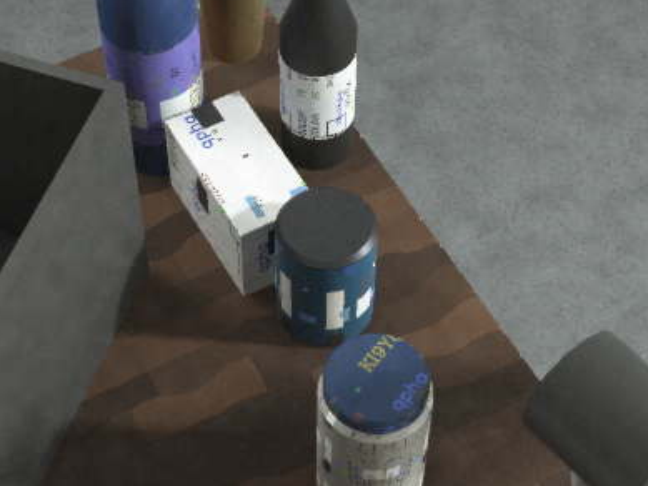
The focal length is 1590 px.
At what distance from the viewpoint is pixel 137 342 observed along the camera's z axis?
1215mm

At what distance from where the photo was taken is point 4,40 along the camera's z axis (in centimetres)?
254.1

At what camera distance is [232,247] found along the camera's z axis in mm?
1210

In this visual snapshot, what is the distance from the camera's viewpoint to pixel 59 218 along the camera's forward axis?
103.0 cm

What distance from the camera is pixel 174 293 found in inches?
48.89

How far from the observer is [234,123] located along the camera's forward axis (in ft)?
4.06

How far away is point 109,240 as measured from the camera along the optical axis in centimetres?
114.1

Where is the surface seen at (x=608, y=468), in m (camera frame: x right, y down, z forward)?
(0.111, 0.088, 0.633)

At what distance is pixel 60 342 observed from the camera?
3.612 ft

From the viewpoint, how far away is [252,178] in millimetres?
1206
